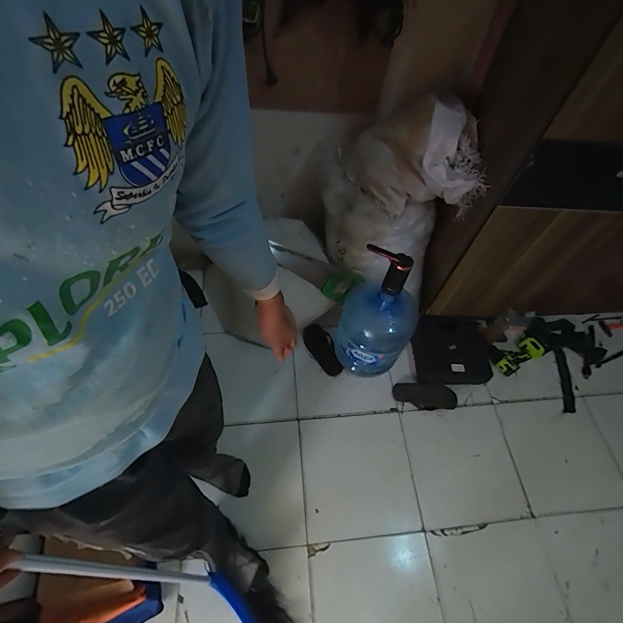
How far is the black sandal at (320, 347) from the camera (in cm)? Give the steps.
Edges: (307, 325), (340, 373)
Real size ≈ 24.7 cm
Apparent size = √((340 − 307)² + (373 − 325)²) = 58 px
Focal length ≈ 340 px
Distance = focal length × real size ÷ apparent size = 340 × 24.7 ÷ 58 = 144.8 cm
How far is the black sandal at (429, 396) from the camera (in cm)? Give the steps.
Edges: (392, 394), (457, 398)
Real size ≈ 26.1 cm
Apparent size = √((457 − 392)² + (398 − 394)²) = 65 px
Distance = focal length × real size ÷ apparent size = 340 × 26.1 ÷ 65 = 136.5 cm
